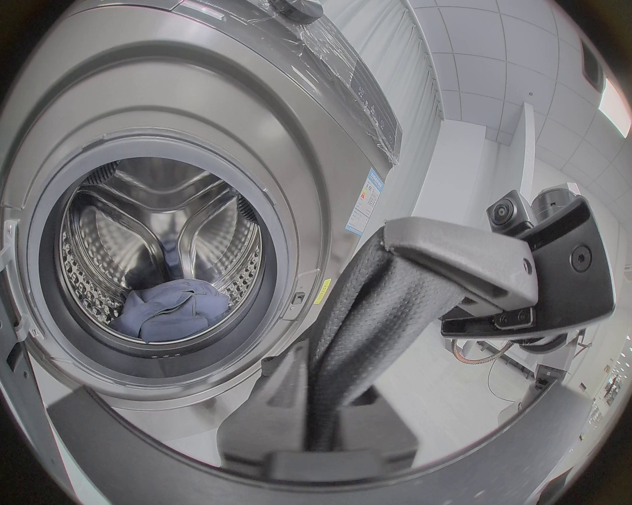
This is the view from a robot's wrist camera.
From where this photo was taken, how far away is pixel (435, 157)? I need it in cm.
192.9 cm.
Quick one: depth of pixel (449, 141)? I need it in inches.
71.3 in.
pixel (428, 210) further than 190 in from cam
No.
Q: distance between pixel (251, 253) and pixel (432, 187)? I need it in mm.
2480 mm.
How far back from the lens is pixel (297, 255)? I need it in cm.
24.5 cm.
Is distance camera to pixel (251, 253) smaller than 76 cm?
Yes.
